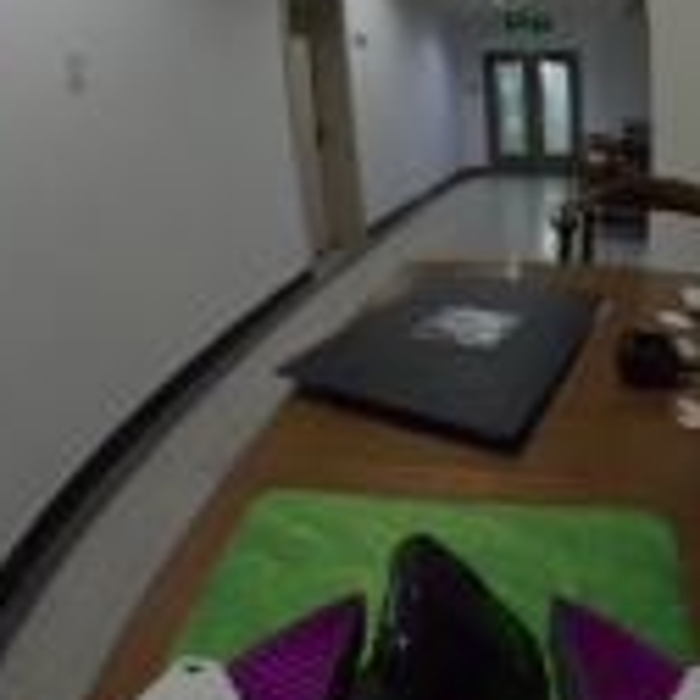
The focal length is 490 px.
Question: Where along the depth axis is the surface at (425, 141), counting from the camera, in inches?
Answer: 191.1 in

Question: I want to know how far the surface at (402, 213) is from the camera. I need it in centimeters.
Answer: 452.3 cm

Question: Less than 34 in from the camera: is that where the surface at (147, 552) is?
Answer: no

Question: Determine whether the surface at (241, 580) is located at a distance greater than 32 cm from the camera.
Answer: no

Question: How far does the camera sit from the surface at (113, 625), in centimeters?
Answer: 104.4 cm

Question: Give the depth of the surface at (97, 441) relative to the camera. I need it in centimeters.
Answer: 162.7 cm

